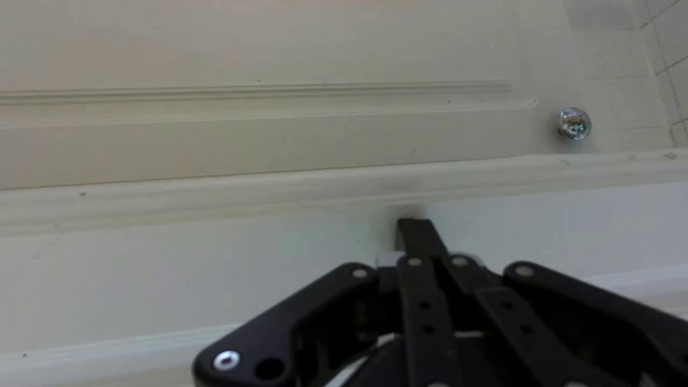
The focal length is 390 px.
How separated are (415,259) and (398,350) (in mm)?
43

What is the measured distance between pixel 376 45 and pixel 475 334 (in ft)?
0.997

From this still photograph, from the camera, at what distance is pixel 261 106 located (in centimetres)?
31.8

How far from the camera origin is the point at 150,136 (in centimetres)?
29.6

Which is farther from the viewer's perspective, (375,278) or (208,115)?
(208,115)

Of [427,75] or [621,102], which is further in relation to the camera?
[621,102]

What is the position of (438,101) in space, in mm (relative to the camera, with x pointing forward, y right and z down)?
(350, 81, -84)

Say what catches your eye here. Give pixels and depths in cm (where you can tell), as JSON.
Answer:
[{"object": "panelled door", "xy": [268, 142], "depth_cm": 31.3}, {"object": "shiny knob", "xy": [574, 123], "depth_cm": 35.6}, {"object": "pale flat panel", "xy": [242, 274]}]

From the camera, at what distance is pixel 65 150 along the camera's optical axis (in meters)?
0.282

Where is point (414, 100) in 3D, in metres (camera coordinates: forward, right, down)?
(0.346, 0.059, -0.084)

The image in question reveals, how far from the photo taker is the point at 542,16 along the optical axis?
39.4cm

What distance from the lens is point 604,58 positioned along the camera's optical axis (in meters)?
0.813

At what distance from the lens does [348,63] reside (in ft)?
1.120

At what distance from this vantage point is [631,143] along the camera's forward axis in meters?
0.767

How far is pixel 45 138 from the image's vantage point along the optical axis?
0.924 ft

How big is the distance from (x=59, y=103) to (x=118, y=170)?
67 mm

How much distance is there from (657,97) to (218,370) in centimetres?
100.9

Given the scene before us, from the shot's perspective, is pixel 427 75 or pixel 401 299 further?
pixel 427 75
